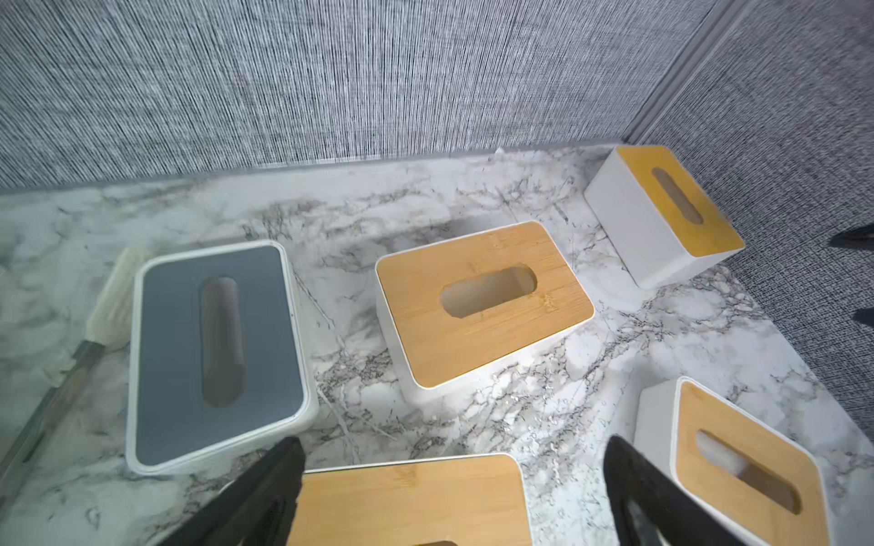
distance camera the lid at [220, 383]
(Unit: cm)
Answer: It's about 25.1 cm away.
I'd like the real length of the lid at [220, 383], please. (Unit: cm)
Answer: close to 17.0 cm
